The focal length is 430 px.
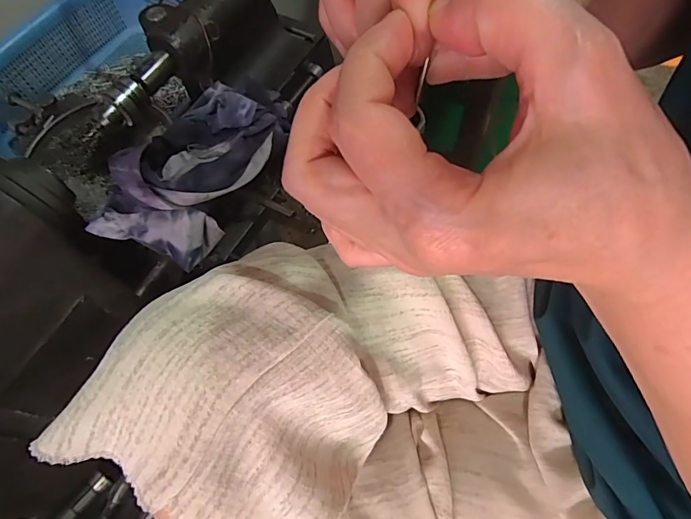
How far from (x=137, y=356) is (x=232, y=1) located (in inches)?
14.27

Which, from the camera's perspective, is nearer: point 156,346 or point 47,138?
point 156,346

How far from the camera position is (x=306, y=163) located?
12.5 cm

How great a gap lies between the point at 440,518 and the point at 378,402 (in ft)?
0.350

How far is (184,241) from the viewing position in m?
0.340

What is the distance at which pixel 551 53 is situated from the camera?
0.099 m

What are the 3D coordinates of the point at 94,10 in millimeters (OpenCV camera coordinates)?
(-364, -361, 628)

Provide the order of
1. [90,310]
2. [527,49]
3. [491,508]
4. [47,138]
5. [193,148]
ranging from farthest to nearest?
[47,138] > [90,310] > [193,148] > [491,508] > [527,49]

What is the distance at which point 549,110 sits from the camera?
103 millimetres

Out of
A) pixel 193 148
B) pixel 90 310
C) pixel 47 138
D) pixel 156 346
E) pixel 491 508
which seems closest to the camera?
pixel 156 346

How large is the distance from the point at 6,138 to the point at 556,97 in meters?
0.718

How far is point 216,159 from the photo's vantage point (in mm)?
348

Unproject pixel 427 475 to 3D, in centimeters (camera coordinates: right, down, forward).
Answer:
(5.7, 15.1, 30.3)

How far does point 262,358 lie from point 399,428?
158 mm

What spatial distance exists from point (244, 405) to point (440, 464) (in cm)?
15.9

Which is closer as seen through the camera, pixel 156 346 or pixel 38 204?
pixel 156 346

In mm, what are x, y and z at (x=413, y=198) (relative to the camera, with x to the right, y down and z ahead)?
(16, -14, 102)

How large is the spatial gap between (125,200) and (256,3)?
0.258 metres

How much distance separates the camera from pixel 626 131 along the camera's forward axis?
4.00 inches

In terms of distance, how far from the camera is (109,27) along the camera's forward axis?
65.4 centimetres

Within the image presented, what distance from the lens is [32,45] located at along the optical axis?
0.590m

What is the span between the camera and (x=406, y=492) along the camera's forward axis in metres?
0.298

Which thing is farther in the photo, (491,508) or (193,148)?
(193,148)
